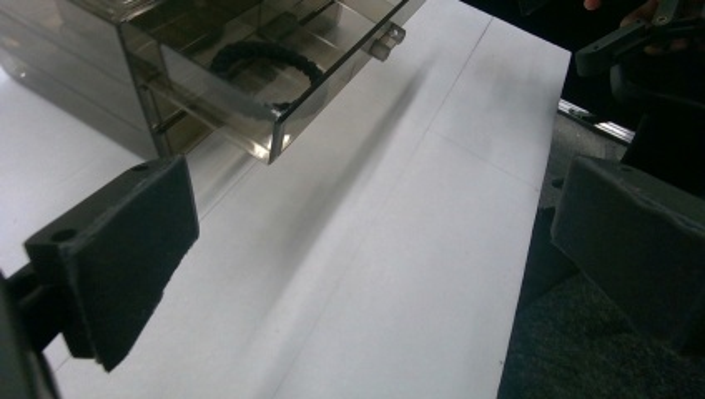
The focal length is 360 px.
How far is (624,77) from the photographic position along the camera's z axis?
30.6cm

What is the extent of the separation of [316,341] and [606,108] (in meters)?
1.644

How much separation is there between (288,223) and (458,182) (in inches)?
5.47

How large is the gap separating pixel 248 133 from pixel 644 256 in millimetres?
147

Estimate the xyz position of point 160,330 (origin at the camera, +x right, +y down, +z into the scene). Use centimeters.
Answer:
(-9.8, 6.7, 18.3)

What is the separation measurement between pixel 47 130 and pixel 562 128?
1.605 meters

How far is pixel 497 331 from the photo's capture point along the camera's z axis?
8.83 inches

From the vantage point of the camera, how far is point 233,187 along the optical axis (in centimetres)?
23.8

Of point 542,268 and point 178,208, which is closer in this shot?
point 178,208

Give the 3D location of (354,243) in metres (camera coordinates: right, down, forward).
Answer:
(0.002, 0.028, 0.236)

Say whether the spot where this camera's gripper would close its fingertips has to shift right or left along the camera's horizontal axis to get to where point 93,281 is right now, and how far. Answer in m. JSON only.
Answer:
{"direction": "left", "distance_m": 0.046}

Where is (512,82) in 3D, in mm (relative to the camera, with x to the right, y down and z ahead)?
(171, -125, 382)

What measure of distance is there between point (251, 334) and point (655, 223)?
18.1 centimetres

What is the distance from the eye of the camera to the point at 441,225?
25.9 centimetres

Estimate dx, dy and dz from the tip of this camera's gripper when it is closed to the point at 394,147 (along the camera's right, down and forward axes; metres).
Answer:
(0.029, -0.038, 0.183)

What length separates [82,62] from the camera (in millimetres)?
182

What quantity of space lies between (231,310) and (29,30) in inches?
7.08

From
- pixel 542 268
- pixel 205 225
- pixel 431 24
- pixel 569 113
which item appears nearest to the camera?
pixel 205 225

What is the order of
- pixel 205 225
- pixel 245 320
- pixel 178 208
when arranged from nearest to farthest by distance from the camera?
pixel 178 208 → pixel 245 320 → pixel 205 225

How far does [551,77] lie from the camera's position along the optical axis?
0.404m

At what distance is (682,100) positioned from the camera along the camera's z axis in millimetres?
288

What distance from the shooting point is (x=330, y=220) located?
0.241 metres

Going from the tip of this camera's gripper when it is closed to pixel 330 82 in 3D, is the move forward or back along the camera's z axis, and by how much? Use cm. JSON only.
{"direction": "forward", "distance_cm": 7.5}

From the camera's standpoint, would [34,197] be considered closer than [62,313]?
No

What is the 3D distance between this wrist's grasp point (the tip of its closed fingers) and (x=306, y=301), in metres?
0.123

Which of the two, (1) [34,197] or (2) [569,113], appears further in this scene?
(2) [569,113]

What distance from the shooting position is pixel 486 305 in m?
0.233
